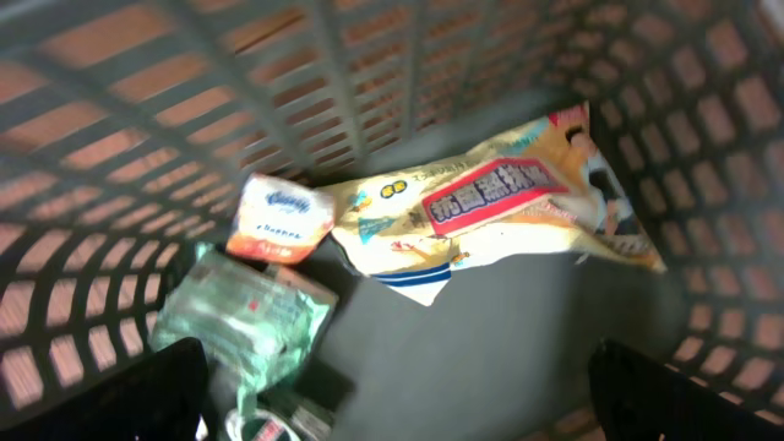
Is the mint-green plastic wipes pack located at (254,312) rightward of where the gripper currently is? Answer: no
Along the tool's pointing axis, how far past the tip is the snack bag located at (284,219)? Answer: 0.136 m
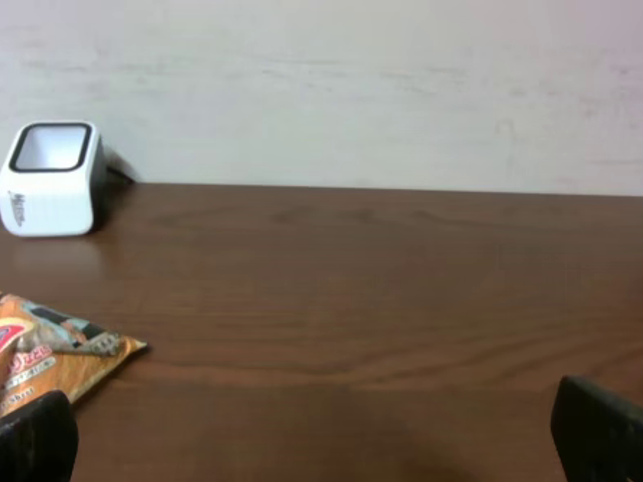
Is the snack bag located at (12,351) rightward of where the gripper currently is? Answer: no
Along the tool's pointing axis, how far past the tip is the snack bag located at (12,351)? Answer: 0.157 m
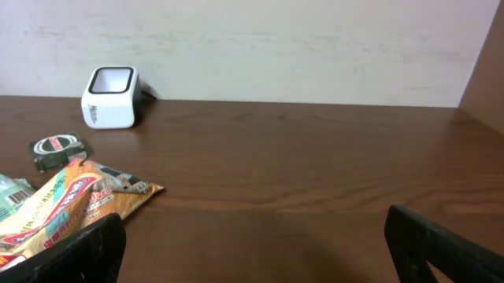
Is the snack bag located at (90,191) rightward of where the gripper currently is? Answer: no
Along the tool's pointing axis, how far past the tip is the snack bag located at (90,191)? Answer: 0.157 m
